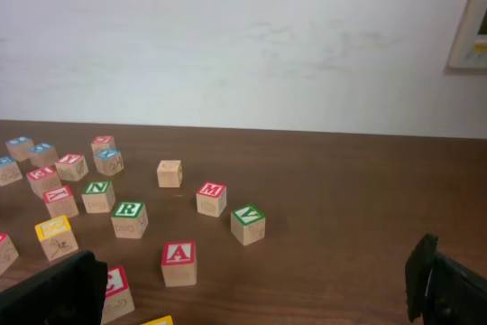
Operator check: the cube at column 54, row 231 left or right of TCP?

Left.

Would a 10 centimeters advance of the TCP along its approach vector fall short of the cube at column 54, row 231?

Yes.

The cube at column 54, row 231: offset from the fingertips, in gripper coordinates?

Left by 19.9 centimeters, down by 12.4 centimeters, forward by 17.6 centimeters.

